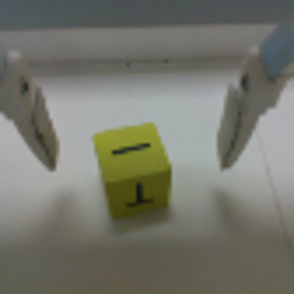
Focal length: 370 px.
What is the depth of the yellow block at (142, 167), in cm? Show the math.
Real span ~ 3.3 cm
Edges: (102, 176), (170, 161)
Apparent span = sqrt((170 - 102)**2 + (176 - 161)**2) = 70 px
Depth = focal length * real span / apparent span = 370 * 3.3 / 70 = 17.4 cm
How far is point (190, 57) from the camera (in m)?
0.29
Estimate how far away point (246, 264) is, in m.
0.19
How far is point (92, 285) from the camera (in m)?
0.18
